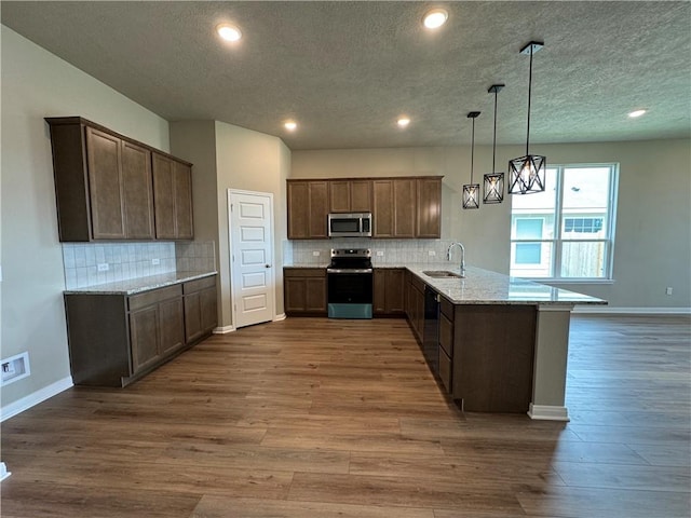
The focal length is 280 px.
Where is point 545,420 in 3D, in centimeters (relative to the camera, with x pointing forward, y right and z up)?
(213, 153, -123)

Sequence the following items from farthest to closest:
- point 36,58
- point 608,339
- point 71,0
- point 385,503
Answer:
1. point 608,339
2. point 36,58
3. point 71,0
4. point 385,503

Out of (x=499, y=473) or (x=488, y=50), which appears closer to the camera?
(x=499, y=473)

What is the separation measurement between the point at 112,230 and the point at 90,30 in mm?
1598

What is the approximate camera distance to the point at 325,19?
2.02m

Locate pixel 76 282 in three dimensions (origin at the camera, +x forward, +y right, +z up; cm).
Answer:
(265, -256, -22)

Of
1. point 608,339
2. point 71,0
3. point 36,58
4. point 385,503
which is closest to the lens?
point 385,503

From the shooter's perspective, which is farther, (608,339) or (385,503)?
(608,339)

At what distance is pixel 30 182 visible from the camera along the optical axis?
2287 millimetres

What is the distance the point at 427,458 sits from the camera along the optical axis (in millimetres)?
1750

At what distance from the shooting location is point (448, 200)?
5.08 metres

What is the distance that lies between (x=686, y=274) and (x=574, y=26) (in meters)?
5.32

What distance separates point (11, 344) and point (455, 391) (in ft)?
11.4

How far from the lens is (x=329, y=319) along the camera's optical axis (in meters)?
4.68

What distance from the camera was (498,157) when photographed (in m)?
4.99

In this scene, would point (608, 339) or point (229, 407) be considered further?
point (608, 339)

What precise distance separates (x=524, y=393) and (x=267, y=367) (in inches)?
93.7

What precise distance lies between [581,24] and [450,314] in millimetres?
2373

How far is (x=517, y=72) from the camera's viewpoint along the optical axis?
2.68 meters

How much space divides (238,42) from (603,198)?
612 centimetres

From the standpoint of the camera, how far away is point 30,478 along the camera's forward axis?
1.61 m

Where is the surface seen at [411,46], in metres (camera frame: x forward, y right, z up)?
(2.31, 0.55, 1.75)

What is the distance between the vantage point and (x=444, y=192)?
16.6ft
